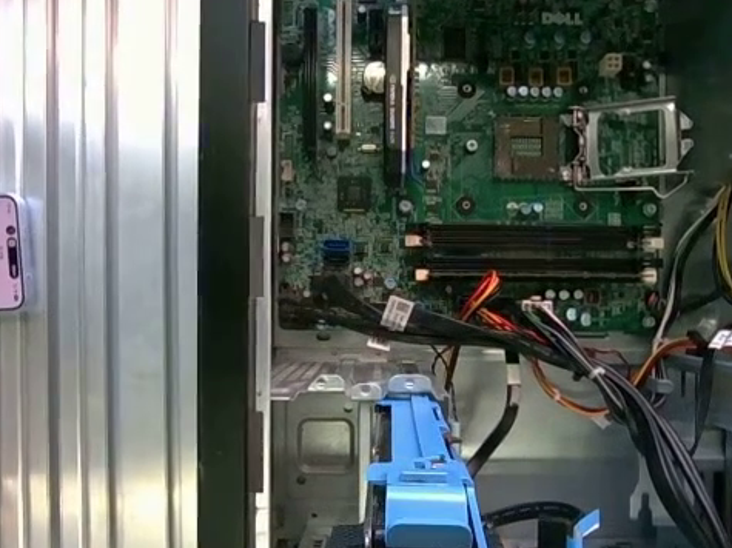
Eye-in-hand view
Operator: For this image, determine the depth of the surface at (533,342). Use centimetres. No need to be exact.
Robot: approx. 33 centimetres
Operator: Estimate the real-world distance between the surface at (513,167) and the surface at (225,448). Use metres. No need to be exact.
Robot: approx. 0.25 metres
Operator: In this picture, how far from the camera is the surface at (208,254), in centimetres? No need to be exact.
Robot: approx. 23 centimetres
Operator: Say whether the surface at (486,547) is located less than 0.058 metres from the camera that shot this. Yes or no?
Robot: no
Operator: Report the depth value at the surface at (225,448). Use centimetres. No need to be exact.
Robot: approx. 23 centimetres
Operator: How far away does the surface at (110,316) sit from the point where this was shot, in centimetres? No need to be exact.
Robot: approx. 41 centimetres
